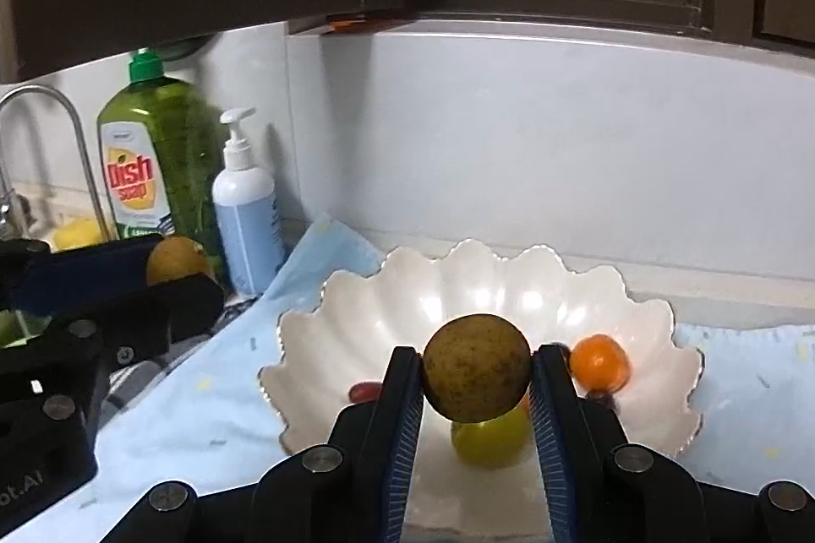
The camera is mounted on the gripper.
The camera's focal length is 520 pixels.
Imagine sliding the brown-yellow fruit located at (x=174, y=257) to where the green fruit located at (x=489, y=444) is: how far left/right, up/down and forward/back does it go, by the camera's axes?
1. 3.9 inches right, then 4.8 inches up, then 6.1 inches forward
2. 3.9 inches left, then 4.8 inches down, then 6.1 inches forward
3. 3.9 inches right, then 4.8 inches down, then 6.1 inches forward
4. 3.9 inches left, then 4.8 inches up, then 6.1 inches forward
3
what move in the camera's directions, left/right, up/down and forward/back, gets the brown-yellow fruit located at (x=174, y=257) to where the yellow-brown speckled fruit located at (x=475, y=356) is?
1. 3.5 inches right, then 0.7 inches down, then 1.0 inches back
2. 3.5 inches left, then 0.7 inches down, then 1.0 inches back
1
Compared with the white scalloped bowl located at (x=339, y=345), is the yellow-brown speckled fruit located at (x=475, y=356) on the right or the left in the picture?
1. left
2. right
2
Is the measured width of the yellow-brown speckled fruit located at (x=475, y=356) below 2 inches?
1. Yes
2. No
1
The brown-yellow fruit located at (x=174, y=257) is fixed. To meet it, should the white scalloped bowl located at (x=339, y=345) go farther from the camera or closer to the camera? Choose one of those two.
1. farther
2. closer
2
